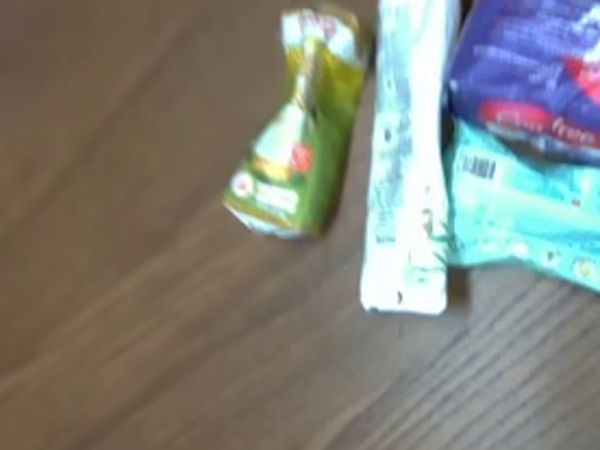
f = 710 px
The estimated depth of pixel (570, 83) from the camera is 0.335 m.
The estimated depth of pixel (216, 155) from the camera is 0.487 m.
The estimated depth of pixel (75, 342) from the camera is 0.512 m.
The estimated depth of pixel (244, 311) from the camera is 0.466 m.
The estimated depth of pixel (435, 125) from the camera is 0.388 m.
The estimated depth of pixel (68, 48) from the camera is 0.545 m.
